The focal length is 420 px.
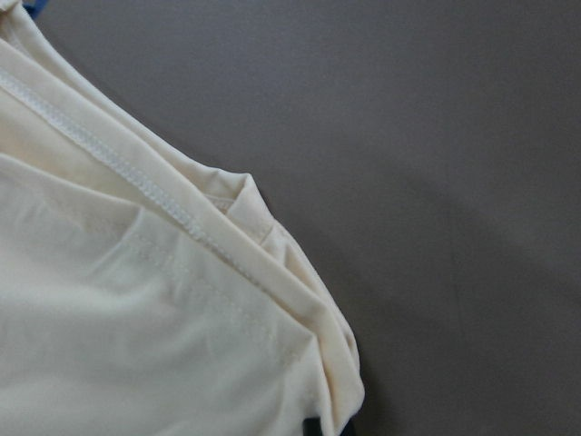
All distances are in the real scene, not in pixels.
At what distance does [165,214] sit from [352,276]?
0.272 feet

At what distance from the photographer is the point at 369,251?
16.7cm

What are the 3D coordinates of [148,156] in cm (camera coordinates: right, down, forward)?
(-6.2, -2.6, 18.2)

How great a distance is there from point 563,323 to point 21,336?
224 millimetres

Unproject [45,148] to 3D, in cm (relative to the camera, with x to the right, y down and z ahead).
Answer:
(-11.2, -3.1, 19.2)

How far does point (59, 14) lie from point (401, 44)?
16.4 cm

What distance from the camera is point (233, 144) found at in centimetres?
18.2

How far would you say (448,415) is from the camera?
15.7 centimetres

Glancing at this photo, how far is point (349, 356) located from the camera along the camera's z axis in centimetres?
16.1

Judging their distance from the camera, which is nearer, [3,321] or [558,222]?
[558,222]

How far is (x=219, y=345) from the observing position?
173 mm

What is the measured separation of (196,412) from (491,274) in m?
0.131

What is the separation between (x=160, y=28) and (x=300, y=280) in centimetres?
13.0

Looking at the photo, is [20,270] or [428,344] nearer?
[428,344]

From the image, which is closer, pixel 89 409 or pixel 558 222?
pixel 558 222

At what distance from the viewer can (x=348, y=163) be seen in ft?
0.561

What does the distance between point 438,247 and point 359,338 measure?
0.154 feet

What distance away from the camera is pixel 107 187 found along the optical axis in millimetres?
186

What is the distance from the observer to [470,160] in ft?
0.530

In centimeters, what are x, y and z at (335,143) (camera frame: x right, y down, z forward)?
(1.8, -3.0, 17.3)

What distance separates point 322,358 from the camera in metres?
0.163
